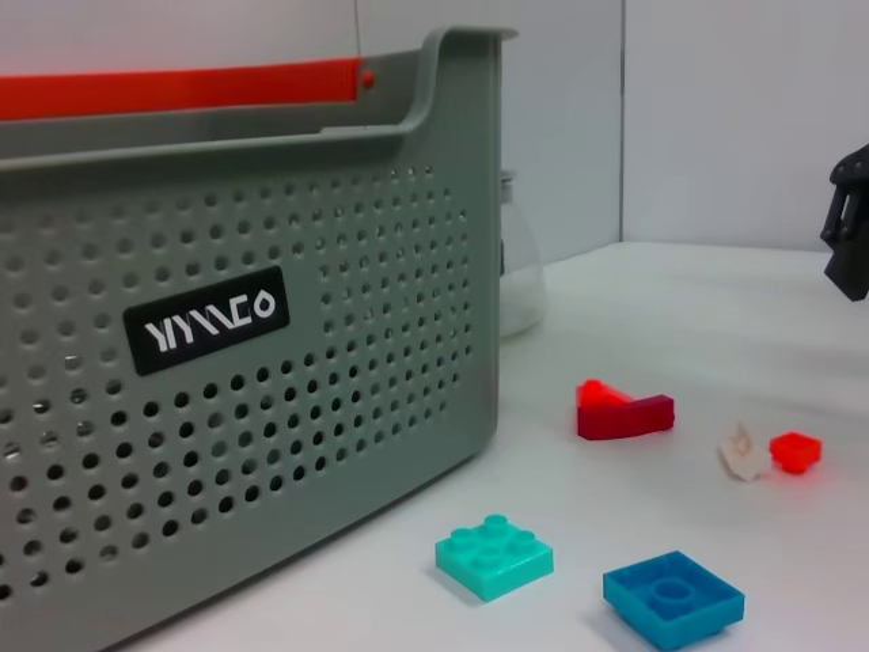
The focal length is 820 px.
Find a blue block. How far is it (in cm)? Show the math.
Location: (668, 596)
Edge pixels: (622, 616), (727, 583)
Size in pixels = √((727 − 622)² + (616 − 583)²) = 110 px
Physical size ≈ 3.5 cm
Distance = focal length × physical size ÷ size in pixels = 820 × 3.5 ÷ 110 = 26.1 cm
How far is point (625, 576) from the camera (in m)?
0.28
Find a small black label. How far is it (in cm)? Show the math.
Location: (177, 329)
Edge pixels: (130, 343), (285, 299)
Size in pixels = √((285 − 130)² + (343 − 299)²) = 161 px
Physical size ≈ 5.6 cm
Distance = focal length × physical size ÷ size in pixels = 820 × 5.6 ÷ 161 = 28.5 cm
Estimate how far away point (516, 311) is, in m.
0.58
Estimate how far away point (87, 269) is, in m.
0.24
